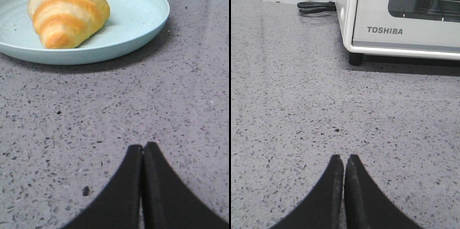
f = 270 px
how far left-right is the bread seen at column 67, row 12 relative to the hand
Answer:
About 2.8 inches to the left.
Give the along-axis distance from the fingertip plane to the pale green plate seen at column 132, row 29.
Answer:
About 8.3 inches, forward only.
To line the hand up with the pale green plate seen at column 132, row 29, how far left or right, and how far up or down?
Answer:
0.5 inches to the left and 1.1 inches up, then it's aligned.
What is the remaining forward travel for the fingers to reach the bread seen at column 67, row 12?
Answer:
The bread seen at column 67, row 12: 6.6 inches.
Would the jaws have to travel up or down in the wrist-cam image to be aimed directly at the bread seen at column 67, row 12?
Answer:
Needs to go up.
